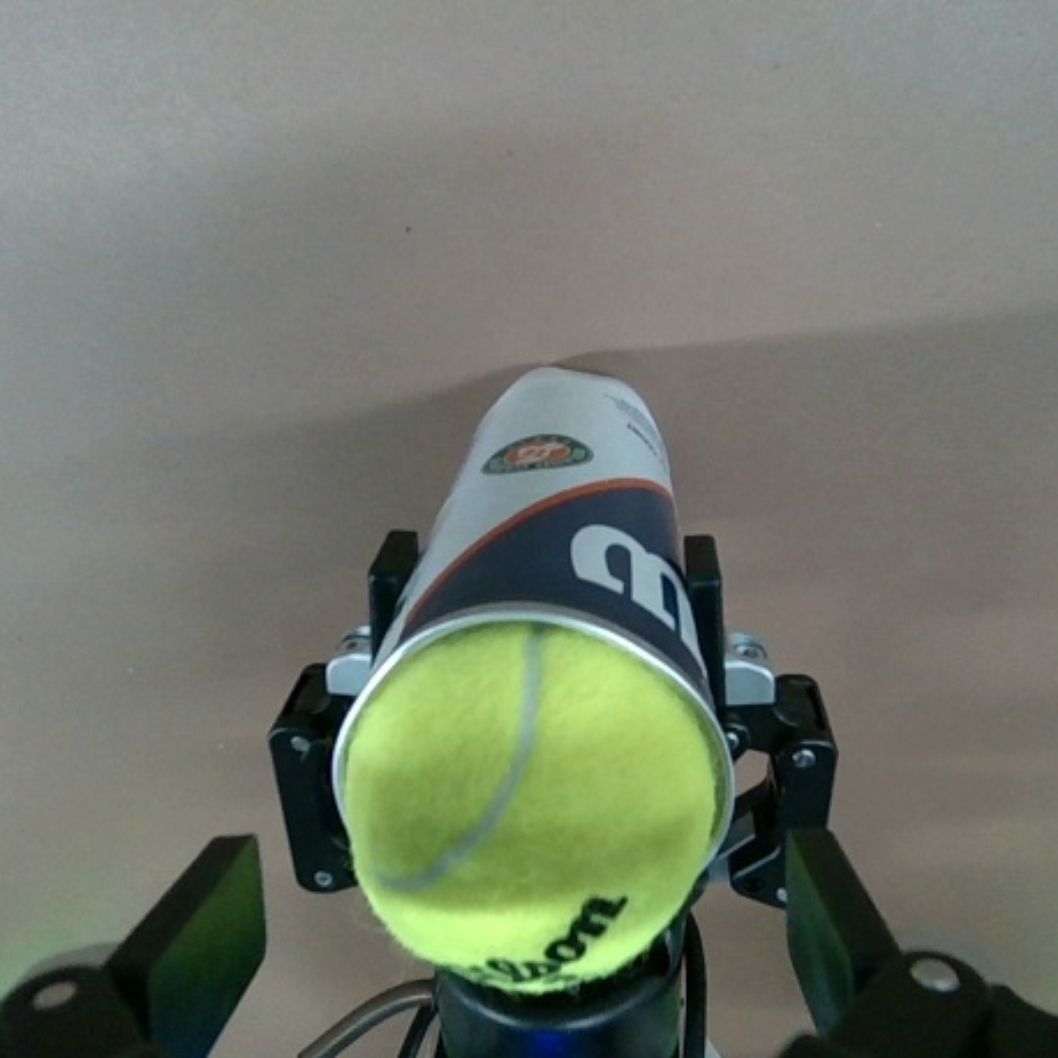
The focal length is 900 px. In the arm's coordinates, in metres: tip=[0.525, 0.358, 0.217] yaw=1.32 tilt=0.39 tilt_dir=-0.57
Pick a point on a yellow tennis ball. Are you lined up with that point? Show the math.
Yellow tennis ball: pixel (534, 795)
Where the gripper would land: (526, 846)
Offset right in the image ≈ 0.002 m
Offset up in the image ≈ 0.010 m
Image right, in the arm's axes = (cos(yaw), sin(yaw)) = (cos(1.32), sin(1.32)) = (0.248, 0.969)
Image up, in the arm's axes = (-sin(yaw), cos(yaw)) = (-0.969, 0.248)
Move = offset right × image right + offset up × image up = 0.002 × (0.248, 0.969) + 0.010 × (-0.969, 0.248) = (-0.009, 0.004) m
New position = tip + move = (0.525, 0.358) + (-0.009, 0.004) = (0.516, 0.362) m
Distance to move = √((-0.009)² + 0.004²) = 0.010 m
Lined up (within 0.02 m)? 0.010 < 0.02, so yes
